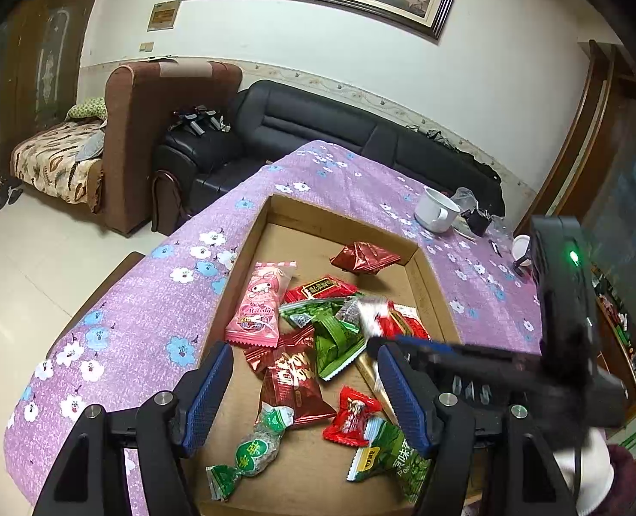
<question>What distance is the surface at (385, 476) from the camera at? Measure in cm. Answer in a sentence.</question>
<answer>Seen from the camera, the surface at (385, 476) lies at a depth of 13.0 cm.</answer>
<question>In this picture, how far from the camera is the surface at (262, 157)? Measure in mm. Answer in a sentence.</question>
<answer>From the viewpoint of this photo, the surface at (262, 157) is 1432 mm away.</answer>
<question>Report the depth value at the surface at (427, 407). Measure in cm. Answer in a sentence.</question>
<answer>The depth of the surface at (427, 407) is 6.9 cm.</answer>
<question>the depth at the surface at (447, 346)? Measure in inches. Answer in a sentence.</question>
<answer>The range from the camera to the surface at (447, 346) is 6.8 in.</answer>
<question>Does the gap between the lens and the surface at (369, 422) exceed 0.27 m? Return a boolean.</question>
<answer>false</answer>
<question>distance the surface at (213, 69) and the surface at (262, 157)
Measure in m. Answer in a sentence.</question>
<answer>The distance from the surface at (213, 69) to the surface at (262, 157) is 0.651 m.</answer>
